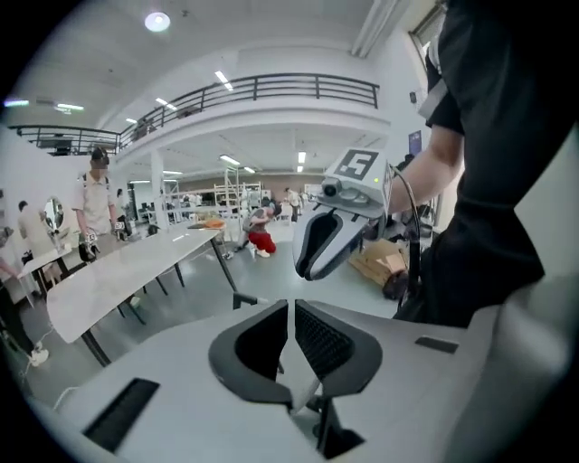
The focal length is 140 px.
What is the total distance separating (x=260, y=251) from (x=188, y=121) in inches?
119.65

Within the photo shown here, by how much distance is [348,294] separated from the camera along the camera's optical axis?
1.364m

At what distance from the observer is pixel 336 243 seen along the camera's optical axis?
0.149 meters

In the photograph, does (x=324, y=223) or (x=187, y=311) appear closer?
(x=324, y=223)

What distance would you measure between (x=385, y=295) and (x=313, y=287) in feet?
2.724

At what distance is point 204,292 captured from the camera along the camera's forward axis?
1319 mm

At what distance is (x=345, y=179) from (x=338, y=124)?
2.816 meters

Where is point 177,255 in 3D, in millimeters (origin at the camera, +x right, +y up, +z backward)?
(-588, -124, -593)

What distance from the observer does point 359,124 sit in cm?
203.1

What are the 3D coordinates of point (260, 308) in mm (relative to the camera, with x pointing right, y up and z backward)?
(-21, -55, -89)

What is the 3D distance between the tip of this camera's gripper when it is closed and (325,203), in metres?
0.138

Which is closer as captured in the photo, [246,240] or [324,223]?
[324,223]

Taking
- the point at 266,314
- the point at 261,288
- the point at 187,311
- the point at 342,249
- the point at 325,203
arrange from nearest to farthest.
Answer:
1. the point at 266,314
2. the point at 342,249
3. the point at 325,203
4. the point at 187,311
5. the point at 261,288

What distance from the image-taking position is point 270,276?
1719 mm

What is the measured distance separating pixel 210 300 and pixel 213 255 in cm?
114.5

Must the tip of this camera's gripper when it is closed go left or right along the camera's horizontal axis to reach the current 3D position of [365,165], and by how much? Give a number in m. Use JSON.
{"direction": "right", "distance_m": 0.090}

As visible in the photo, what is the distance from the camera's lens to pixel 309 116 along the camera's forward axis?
6.617 feet

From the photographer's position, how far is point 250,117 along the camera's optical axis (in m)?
2.026

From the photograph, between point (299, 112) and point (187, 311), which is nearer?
point (187, 311)

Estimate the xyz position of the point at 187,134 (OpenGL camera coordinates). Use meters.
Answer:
(-2.159, 2.067, -2.112)

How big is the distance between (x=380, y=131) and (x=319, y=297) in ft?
10.329

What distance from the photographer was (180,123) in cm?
193.9

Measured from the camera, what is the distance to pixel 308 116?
79.40 inches

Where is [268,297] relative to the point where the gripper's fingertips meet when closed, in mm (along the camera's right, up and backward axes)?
(-238, -649, -1244)

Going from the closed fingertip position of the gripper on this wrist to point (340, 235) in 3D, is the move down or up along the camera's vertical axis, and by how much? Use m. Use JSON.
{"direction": "up", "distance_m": 0.049}

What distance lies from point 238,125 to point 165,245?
2503mm

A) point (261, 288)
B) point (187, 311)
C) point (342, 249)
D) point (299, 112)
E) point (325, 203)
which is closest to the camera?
point (342, 249)
